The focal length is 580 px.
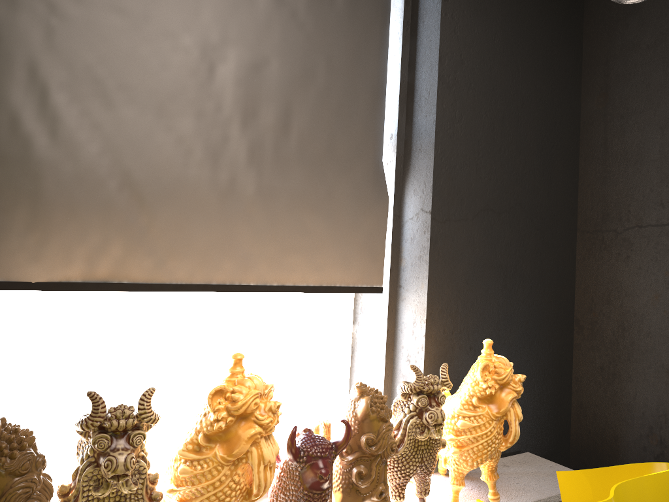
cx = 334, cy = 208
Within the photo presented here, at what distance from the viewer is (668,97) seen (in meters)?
2.89

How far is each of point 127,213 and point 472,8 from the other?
6.19ft

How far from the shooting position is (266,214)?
242 cm

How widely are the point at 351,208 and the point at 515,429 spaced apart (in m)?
1.13

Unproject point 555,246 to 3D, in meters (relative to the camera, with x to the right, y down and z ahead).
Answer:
(1.20, 0.20, 3.14)

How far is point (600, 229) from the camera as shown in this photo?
3.13m

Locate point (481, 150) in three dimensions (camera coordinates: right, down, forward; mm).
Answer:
(724, -287, 2838)

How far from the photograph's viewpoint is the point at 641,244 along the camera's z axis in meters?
2.94

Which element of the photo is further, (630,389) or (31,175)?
(630,389)

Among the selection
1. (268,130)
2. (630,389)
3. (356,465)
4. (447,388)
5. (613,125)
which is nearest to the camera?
(356,465)

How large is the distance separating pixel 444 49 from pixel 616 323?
168 cm

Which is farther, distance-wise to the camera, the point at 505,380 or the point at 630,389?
the point at 630,389

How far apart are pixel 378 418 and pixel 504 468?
1136mm

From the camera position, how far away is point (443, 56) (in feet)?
8.89

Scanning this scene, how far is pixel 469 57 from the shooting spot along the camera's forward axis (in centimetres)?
281

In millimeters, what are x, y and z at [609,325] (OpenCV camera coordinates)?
(1450, 614, 3043)

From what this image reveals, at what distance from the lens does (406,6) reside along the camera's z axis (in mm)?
2872

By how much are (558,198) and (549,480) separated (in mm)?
1423

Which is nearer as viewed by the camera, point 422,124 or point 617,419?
point 422,124

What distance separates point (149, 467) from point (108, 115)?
120 cm

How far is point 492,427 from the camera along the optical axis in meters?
2.15

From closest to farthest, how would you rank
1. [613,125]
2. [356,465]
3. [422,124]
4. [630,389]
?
1. [356,465]
2. [422,124]
3. [630,389]
4. [613,125]

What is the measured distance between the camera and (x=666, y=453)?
275cm
